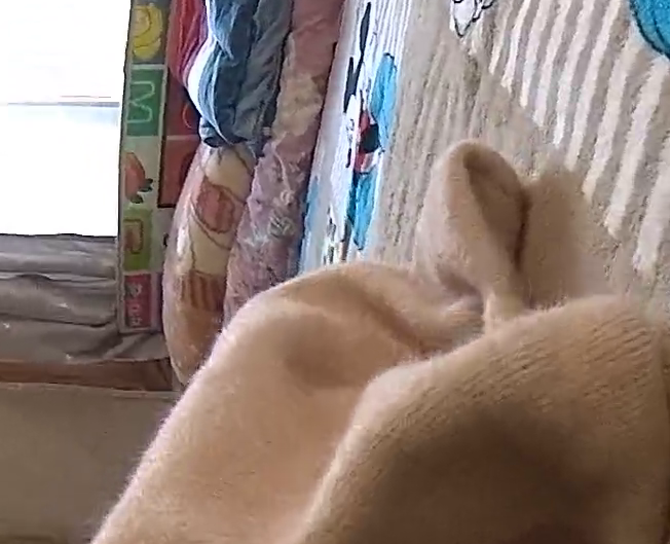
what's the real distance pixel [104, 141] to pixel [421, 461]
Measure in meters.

around 1.835 m

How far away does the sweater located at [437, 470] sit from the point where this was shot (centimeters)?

around 15.7 cm

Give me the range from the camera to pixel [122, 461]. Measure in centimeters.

around 225.3 cm

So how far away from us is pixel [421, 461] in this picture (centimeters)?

around 15.6 cm

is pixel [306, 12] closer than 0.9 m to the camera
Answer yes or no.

no

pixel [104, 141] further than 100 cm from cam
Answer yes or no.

yes

